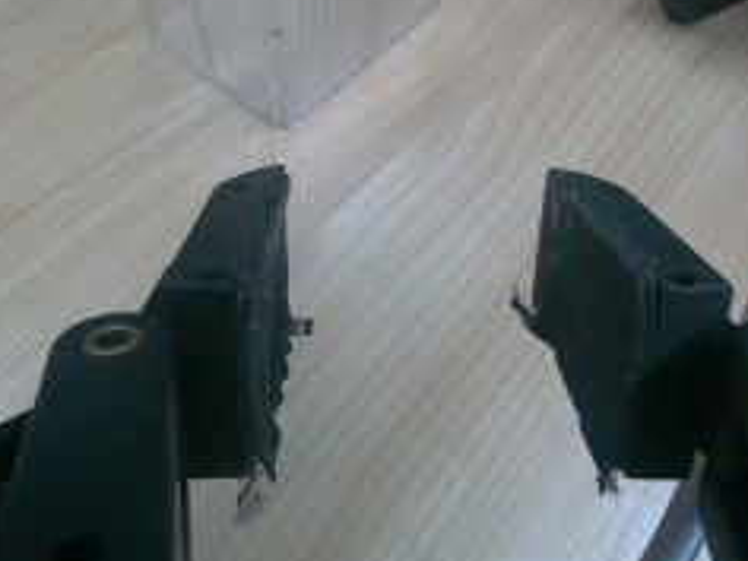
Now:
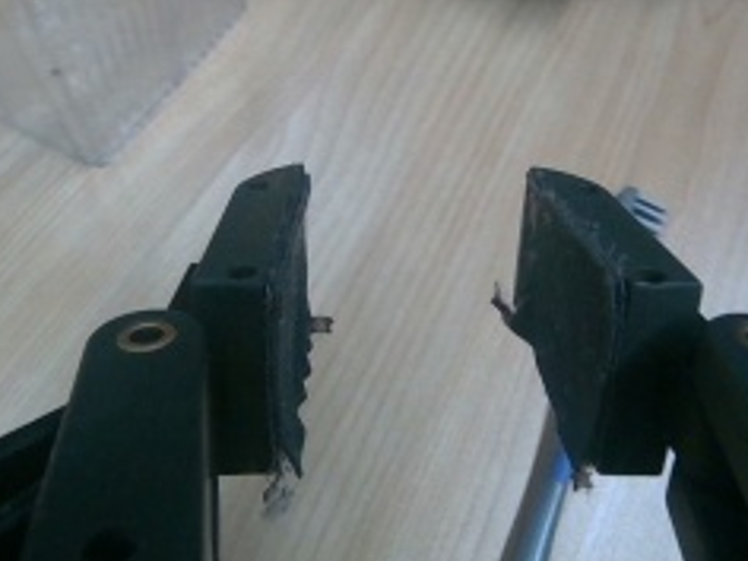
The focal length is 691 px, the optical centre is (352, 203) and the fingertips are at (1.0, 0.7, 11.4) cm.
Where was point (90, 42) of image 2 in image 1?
[303, 11]
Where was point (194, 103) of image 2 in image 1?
[377, 86]
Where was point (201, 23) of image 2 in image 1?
[399, 12]
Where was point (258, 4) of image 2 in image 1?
[449, 4]
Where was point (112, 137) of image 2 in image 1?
[300, 104]
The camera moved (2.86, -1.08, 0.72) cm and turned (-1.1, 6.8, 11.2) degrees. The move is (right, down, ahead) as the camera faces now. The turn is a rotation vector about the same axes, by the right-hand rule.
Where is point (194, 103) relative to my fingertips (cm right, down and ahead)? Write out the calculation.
In image 1: (377, 86)
Lens distortion: small
With the camera's turn undone = (377, 86) rotated by (1.1, -6.8, -11.2) degrees = (271, 77)
Parallax in x = 271 - 194 = 77 px
Pixels from centre = 271 - 352 = -81 px
Depth = (focal length × move right - pixels from centre × move ahead) / parallax = (691 × 2.86 - (-81) × 0.72) / 77 = (1976.26 - (-58.32)) / 77 = 2034.58 / 77 = 26.4 cm
Right of the camera = (x - centre x) × depth / focal length = (194 - 352) × 26.4 / 691 = -6.0 cm
Down from the camera = (y - centre y) × depth / focal length = (103 - 203) × 26.4 / 691 = -3.8 cm
Offset = (right, down, depth) - fingertips = (-6.0, -3.8, 26.4) - (1.0, 0.7, 11.4) = (-7.0, -4.5, 15.0) cm
If I closed now, would that point be between the fingertips? no
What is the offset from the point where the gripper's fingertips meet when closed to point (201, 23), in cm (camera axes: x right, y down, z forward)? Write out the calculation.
In image 1: (399, 12)
Lens distortion: small
With the camera's turn undone = (399, 12) rotated by (1.1, -6.8, -11.2) degrees = (278, 0)
Parallax in x = 278 - 201 = 77 px
Pixels from centre = 278 - 352 = -74 px
Depth = (focal length × move right - pixels from centre × move ahead) / parallax = (691 × 2.86 - (-74) × 0.72) / 77 = (1976.26 - (-53.28)) / 77 = 2029.54 / 77 = 26.4 cm
Right of the camera = (x - centre x) × depth / focal length = (201 - 352) × 26.4 / 691 = -5.8 cm
Down from the camera = (y - centre y) × depth / focal length = (23 - 203) × 26.4 / 691 = -6.9 cm
Offset = (right, down, depth) - fingertips = (-5.8, -6.9, 26.4) - (1.0, 0.7, 11.4) = (-6.8, -7.6, 15.0) cm
If I closed now, would that point be between the fingertips? no
